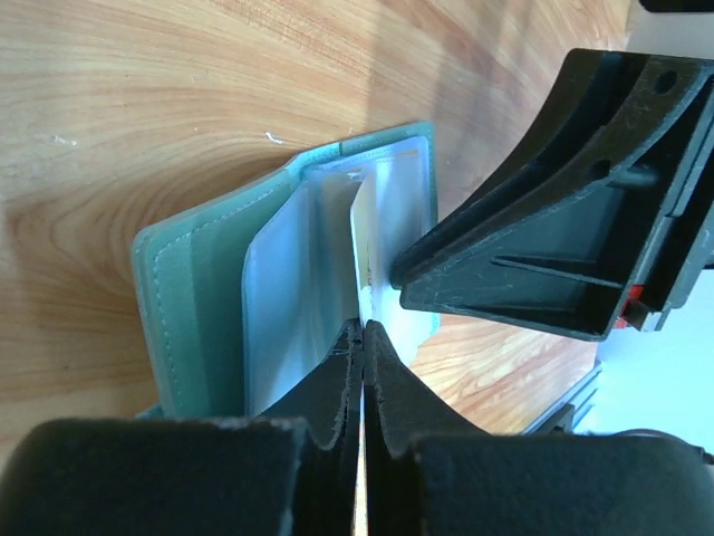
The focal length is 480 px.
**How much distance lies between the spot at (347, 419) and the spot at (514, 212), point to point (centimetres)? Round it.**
about 12 centimetres

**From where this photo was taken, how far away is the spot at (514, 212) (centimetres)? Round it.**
about 17 centimetres

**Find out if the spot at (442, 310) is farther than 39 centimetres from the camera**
no

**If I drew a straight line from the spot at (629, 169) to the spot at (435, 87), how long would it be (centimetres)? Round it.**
about 10 centimetres

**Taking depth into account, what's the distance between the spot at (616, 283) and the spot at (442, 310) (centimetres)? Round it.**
about 6 centimetres

